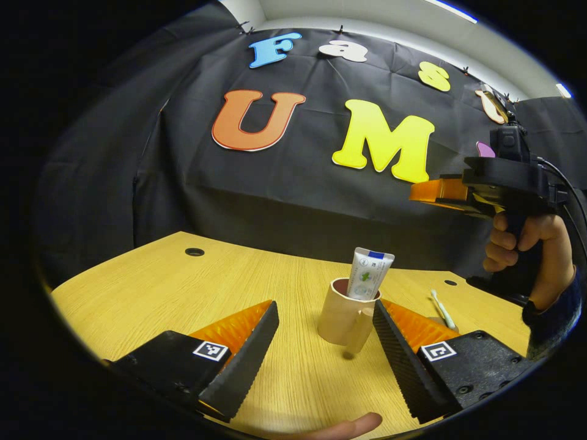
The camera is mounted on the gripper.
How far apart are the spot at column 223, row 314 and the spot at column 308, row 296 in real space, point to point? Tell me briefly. About 6.9 inches apart.
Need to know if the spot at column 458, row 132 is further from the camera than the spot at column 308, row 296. yep
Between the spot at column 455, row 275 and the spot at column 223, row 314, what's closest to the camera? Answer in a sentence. That's the spot at column 223, row 314.
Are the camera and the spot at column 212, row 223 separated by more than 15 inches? yep
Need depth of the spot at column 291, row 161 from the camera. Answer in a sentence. It's roughly 22.4 inches from the lens.
